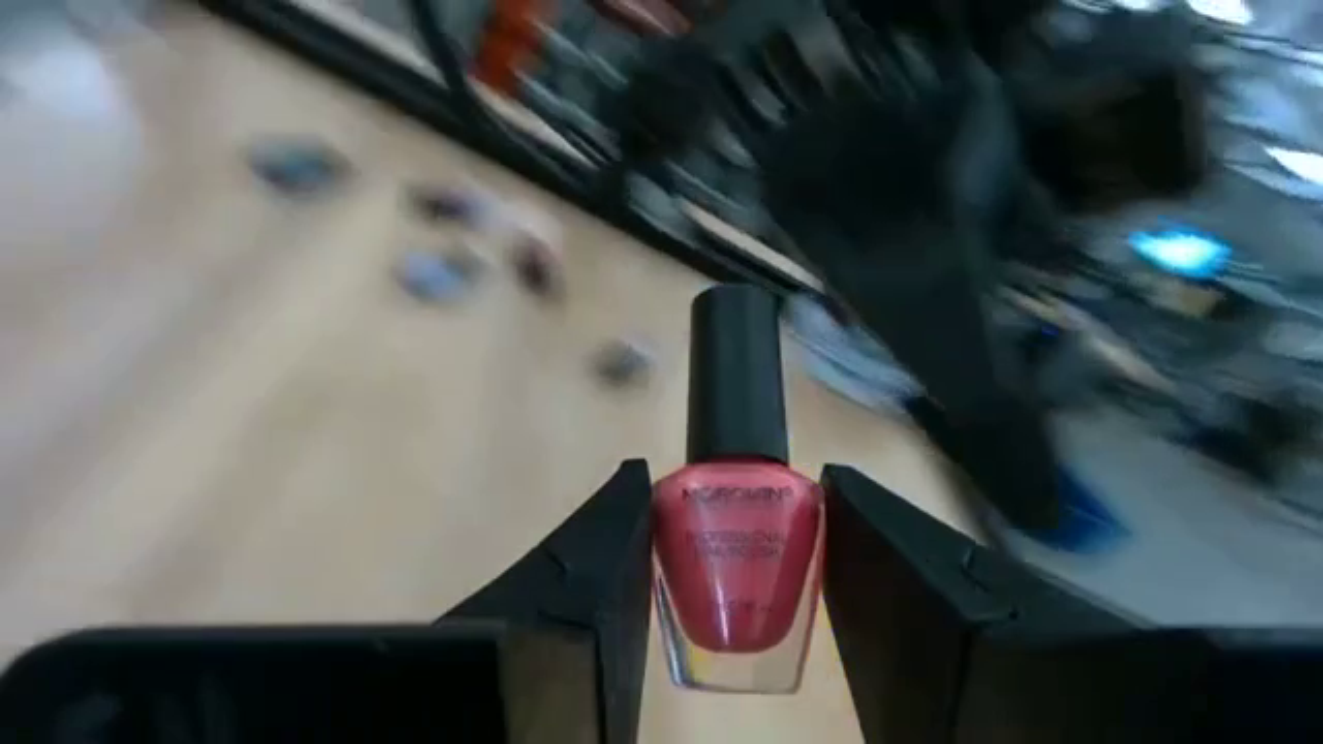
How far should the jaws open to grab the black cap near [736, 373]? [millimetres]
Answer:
15 millimeters.
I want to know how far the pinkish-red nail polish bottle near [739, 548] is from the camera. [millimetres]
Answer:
89 millimeters.
